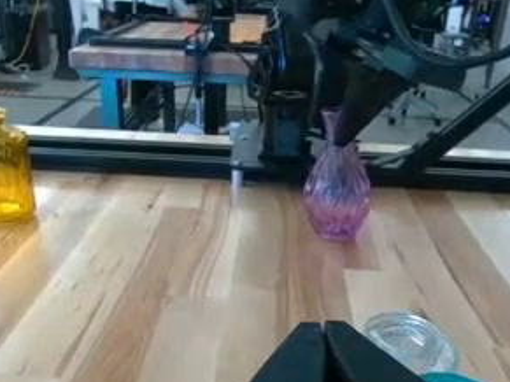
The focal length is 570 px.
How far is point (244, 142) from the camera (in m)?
0.70
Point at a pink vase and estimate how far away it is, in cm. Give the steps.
Location: (335, 191)
Edges: (310, 172), (366, 177)
Span in pixels = √((366 - 310)² + (177 - 172)²) = 56 px
Real span ≈ 5.1 cm
Depth = focal length × real span / span in pixels = 570 × 5.1 / 56 = 51.9 cm
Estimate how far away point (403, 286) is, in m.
0.45
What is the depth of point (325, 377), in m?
0.08
